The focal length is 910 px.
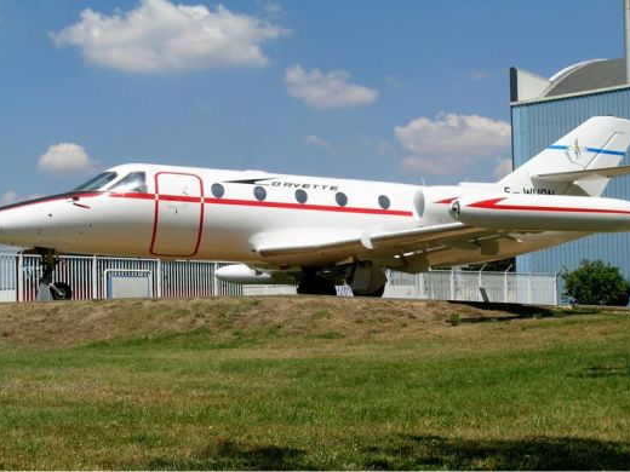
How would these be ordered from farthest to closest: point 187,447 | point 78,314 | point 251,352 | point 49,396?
point 78,314, point 251,352, point 49,396, point 187,447

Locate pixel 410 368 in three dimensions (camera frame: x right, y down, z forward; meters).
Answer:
(1.19, 1.67, 11.38)

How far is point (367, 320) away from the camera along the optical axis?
17.9 meters

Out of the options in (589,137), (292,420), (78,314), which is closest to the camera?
(292,420)

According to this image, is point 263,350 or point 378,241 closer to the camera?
point 263,350

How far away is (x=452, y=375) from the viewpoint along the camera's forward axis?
1052 cm

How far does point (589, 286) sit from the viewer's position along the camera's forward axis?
4229cm

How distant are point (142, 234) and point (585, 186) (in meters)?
11.8

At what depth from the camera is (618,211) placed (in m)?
14.2

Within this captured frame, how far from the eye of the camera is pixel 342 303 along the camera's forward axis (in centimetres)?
1843

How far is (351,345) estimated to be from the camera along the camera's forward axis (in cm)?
1577

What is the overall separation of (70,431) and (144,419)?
75 cm

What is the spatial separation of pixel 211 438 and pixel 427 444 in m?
1.62

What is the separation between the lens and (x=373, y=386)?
392 inches

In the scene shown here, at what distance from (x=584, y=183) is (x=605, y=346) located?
11.5 meters

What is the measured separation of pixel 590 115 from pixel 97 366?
119 ft

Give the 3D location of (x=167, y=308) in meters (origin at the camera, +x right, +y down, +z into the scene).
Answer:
(-2.93, 1.44, 18.11)

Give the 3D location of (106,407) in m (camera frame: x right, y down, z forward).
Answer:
(-1.93, 1.59, 8.42)

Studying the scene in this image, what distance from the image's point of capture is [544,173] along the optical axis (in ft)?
80.5

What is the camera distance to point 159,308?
18226 mm

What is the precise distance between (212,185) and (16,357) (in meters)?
7.59

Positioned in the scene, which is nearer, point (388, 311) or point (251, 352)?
point (251, 352)

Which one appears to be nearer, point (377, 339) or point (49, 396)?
point (49, 396)
